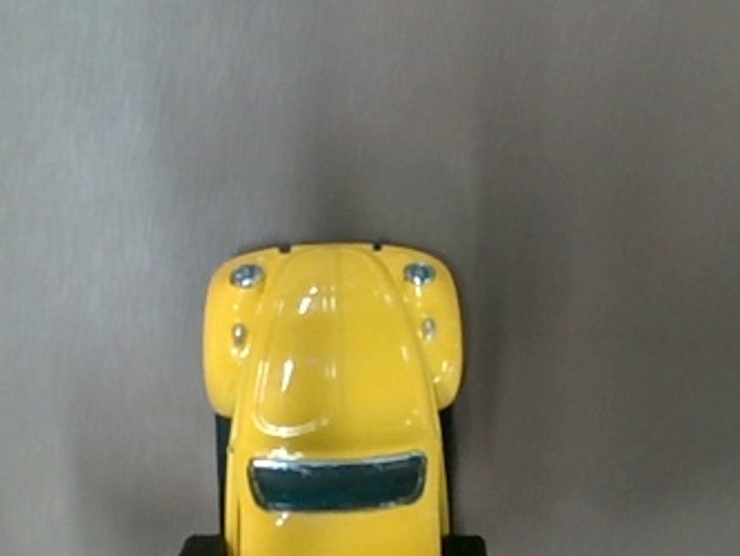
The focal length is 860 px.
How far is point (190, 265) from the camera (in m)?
0.168
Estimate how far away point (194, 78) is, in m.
0.165
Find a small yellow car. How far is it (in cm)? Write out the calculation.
Pixel: (332, 341)
Edges: (223, 511), (447, 511)
Span in the image = 447 - 223 = 224 px
Actual span ≈ 3.8 cm
Distance from the camera = focal length * actual span / span in the image = 860 * 3.8 / 224 = 14.6 cm
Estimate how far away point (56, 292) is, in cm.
16.7
